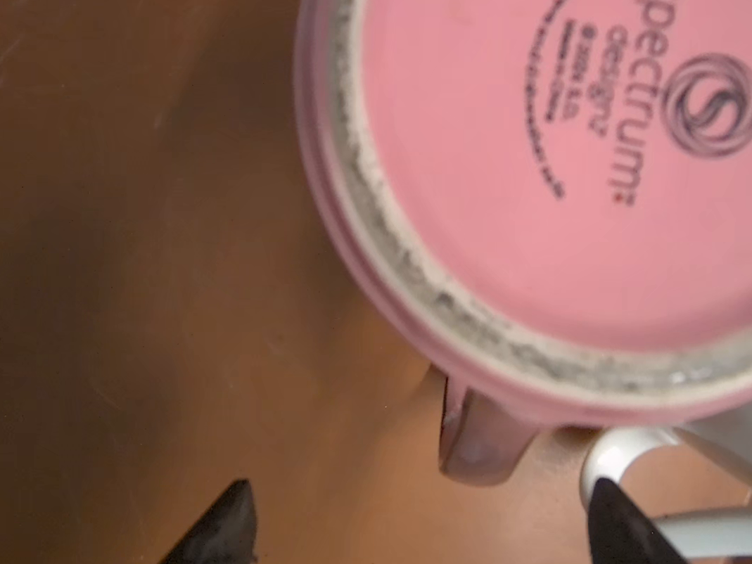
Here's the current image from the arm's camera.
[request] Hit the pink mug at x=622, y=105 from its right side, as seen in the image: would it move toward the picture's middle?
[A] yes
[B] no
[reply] A
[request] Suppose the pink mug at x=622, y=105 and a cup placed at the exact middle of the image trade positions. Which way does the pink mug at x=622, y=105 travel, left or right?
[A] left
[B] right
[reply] A
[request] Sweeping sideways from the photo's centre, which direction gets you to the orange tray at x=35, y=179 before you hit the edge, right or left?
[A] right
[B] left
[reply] B
